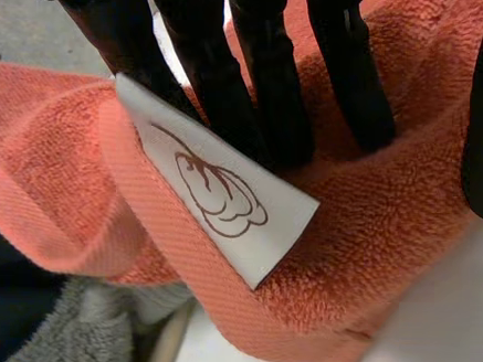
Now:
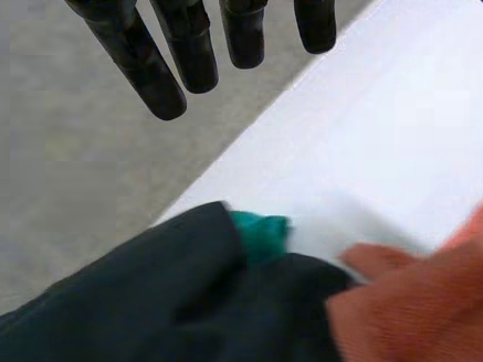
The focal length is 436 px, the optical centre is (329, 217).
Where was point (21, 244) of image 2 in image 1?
out of view
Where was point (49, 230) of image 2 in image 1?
out of view
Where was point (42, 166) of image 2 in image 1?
out of view
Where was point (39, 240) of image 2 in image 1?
out of view
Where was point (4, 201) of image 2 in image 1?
out of view
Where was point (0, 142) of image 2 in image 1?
out of view
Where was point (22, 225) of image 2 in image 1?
out of view
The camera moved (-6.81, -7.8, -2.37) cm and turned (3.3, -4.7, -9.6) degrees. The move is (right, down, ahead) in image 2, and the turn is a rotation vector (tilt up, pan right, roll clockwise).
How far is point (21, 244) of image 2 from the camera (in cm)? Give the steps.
In image 1: out of view, so can't triangulate
Depth ≈ 54.3 cm
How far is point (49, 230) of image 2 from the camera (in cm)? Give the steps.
In image 1: out of view, so can't triangulate
Depth ≈ 55.0 cm
